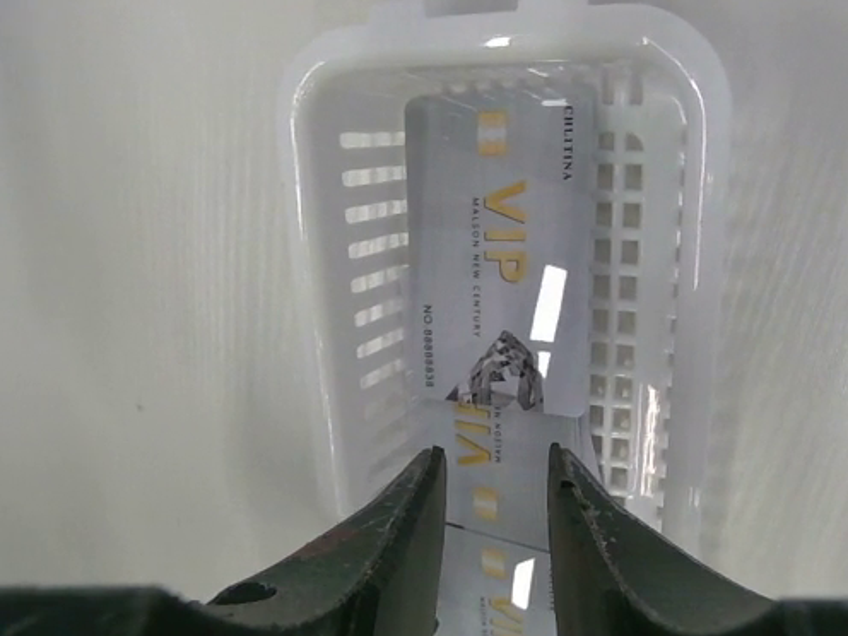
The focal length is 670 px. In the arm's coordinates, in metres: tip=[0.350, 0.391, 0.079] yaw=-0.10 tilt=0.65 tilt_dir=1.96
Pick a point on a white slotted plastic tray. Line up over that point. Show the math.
White slotted plastic tray: at (662, 115)
Going straight down, the gripper lands at: (559, 386)
Error right in the picture ≈ 0.025 m
Error up in the picture ≈ 0.075 m
Picture right, in the arm's axes = (cos(yaw), sin(yaw)) = (cos(-0.10), sin(-0.10)) = (0.995, -0.100)
Picture up, in the arm's axes = (-sin(yaw), cos(yaw)) = (0.100, 0.995)
Move = error right × picture right + error up × picture up = 0.025 × (0.995, -0.100) + 0.075 × (0.100, 0.995) = (0.032, 0.072) m
Target = tip + move = (0.350, 0.391) + (0.032, 0.072) = (0.382, 0.463) m
Distance to move = √(0.032² + 0.072²) = 0.079 m
Already lined up (within 0.02 m)? 0.079 ≥ 0.02, so no
